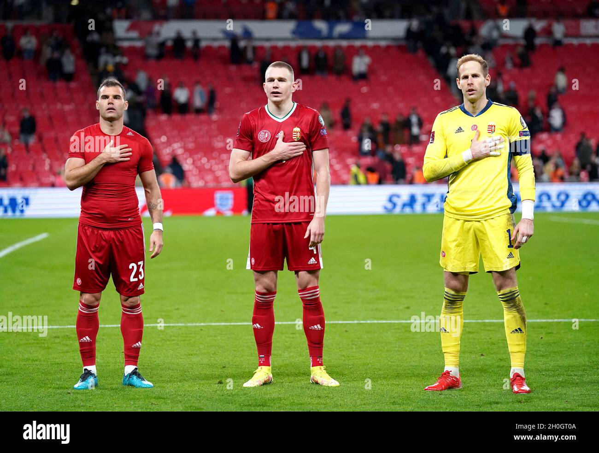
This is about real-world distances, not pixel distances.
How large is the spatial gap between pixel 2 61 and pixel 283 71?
28188mm

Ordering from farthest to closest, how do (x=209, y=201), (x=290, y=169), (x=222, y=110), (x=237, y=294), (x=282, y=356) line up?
1. (x=222, y=110)
2. (x=209, y=201)
3. (x=237, y=294)
4. (x=282, y=356)
5. (x=290, y=169)

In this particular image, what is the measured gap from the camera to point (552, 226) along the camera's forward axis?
19.2m

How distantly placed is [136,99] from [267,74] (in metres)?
23.5

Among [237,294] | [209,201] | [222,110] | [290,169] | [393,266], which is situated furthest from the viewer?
[222,110]

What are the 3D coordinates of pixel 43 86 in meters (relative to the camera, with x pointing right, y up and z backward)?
(-9.52, 5.18, -31.12)

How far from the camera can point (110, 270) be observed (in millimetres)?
6035

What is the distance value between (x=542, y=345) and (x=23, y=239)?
12493mm

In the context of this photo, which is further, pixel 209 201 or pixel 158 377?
pixel 209 201

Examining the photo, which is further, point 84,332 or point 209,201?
point 209,201

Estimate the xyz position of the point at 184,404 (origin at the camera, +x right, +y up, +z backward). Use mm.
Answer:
(-723, -1126, -5293)

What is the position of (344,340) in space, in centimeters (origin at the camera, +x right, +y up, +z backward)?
(41, -105, -771)

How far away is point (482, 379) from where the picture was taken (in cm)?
602

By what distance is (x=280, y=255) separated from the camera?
6.02 meters

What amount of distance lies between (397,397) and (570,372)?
157cm

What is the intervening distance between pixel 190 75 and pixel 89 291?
2784cm

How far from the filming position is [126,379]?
19.3 feet

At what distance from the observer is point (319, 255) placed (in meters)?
6.02

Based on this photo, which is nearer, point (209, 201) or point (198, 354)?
point (198, 354)

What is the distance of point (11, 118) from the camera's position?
2978 cm

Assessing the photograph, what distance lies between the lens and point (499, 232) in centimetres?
572

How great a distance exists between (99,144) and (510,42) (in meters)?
32.2

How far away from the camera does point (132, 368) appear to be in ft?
19.4
